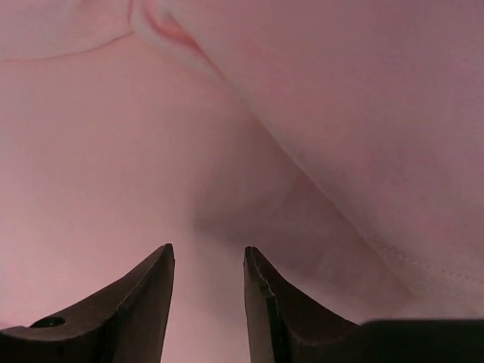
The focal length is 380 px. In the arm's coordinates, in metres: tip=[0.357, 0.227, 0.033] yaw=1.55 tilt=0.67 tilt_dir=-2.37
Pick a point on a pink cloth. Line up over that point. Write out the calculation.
Pink cloth: pixel (331, 124)
Where the gripper would land: (225, 241)
Error right in the picture ≈ 0.038 m
Error up in the picture ≈ 0.054 m
Picture right, in the arm's axes = (cos(yaw), sin(yaw)) = (cos(1.55), sin(1.55)) = (0.021, 1.000)
Picture up, in the arm's axes = (-sin(yaw), cos(yaw)) = (-1.000, 0.021)
Move = error right × picture right + error up × picture up = 0.038 × (0.021, 1.000) + 0.054 × (-1.000, 0.021) = (-0.053, 0.039) m
Target = tip + move = (0.357, 0.227) + (-0.053, 0.039) = (0.304, 0.266) m
Length of the move = √((-0.053)² + 0.039²) = 0.066 m
Lined up to begin with (within 0.02 m)? 0.066 ≥ 0.02, so no
